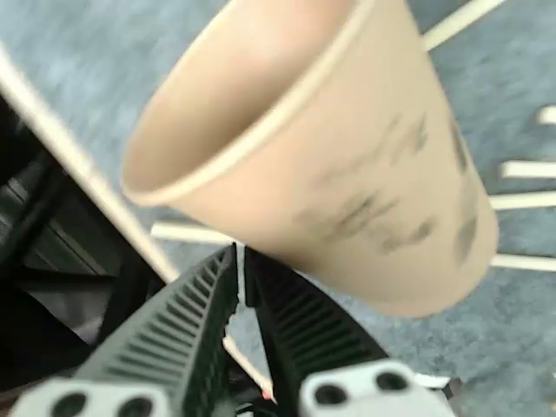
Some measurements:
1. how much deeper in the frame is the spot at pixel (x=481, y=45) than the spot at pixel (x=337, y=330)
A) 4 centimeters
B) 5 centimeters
A) 4 centimeters
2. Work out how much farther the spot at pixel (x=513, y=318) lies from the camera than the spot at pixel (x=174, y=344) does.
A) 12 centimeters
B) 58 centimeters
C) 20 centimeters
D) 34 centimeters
A) 12 centimeters
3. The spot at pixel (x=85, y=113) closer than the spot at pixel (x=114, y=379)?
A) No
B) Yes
A) No
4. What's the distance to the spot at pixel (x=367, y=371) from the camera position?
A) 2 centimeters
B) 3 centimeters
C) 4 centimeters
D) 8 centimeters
D) 8 centimeters
